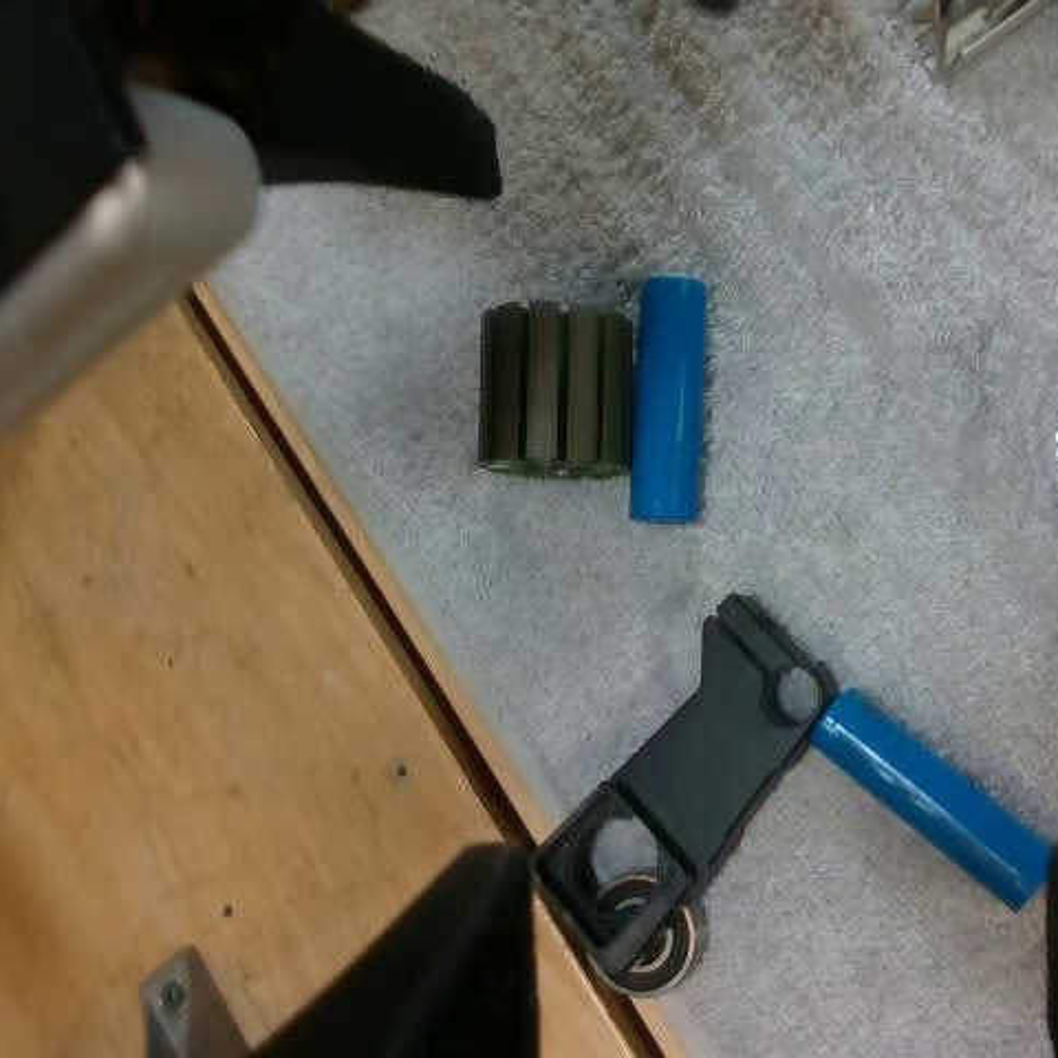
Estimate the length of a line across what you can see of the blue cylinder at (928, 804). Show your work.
True size ≈ 1.7 cm
Opposite edges: (912, 825), (955, 772)
Apparent size = √((955 − 912)² + (825 − 772)²) = 68 px
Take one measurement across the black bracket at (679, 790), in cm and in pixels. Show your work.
True size ≈ 9.5 cm
Opposite edges: (574, 935), (791, 637)
Apparent size = √((791 − 574)² + (935 − 637)²) = 369 px
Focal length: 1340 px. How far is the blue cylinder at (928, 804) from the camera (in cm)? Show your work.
Depth = focal length × true size / apparent size = 1340 × 1.7 / 68 = 33.5 cm
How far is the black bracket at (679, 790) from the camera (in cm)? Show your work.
Depth = focal length × true size / apparent size = 1340 × 9.5 / 369 = 34.5 cm
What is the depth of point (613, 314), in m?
0.352
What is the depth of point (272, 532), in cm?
40.2
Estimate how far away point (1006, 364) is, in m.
0.342
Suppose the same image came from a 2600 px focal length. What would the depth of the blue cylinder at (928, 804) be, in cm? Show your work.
Depth = focal length × true size / apparent size = 2600 × 1.7 / 68 = 65.0 cm
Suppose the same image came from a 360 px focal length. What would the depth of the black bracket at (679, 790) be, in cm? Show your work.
Depth = focal length × true size / apparent size = 360 × 9.5 / 369 = 9.3 cm
